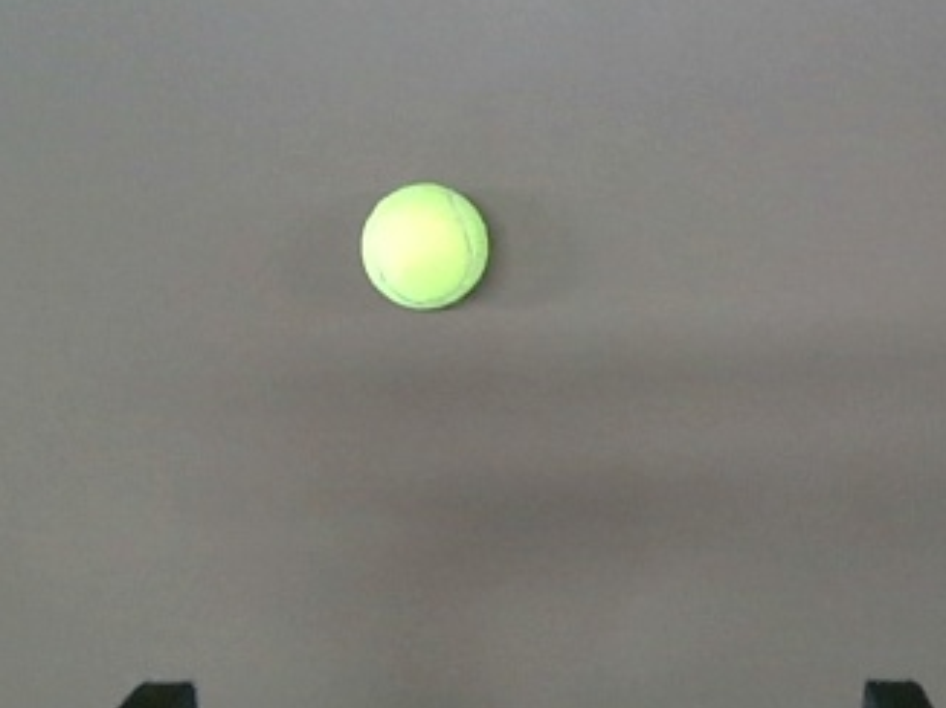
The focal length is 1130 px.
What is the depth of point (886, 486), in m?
0.66
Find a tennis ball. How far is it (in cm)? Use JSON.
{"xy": [425, 248], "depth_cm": 58.3}
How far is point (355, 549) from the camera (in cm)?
66.8
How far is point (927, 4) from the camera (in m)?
0.60
